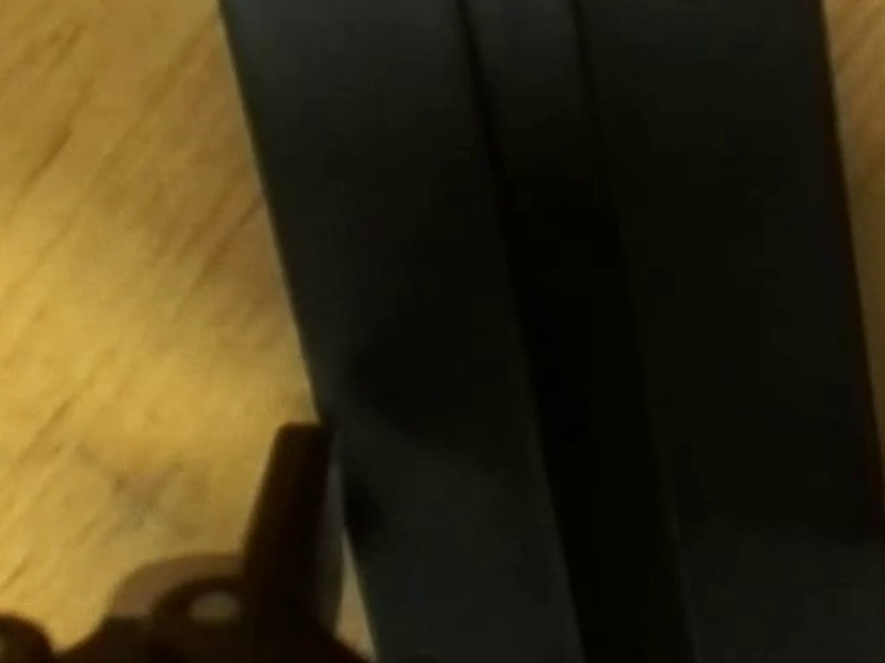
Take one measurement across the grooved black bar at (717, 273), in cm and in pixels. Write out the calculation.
True span ≈ 2.5 cm
Endpoints: (631, 287), (849, 253)
Apparent span = √((849 − 631)² + (287 − 253)²) = 221 px
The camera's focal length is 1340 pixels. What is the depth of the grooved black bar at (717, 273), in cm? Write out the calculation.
Distance from the camera = focal length × true span / apparent span = 1340 × 2.5 / 221 = 15.2 cm
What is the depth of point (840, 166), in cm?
15.0
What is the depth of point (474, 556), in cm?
16.0
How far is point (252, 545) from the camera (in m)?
0.128
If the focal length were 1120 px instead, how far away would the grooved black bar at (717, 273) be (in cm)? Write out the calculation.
Distance from the camera = focal length × true span / apparent span = 1120 × 2.5 / 221 = 12.7 cm
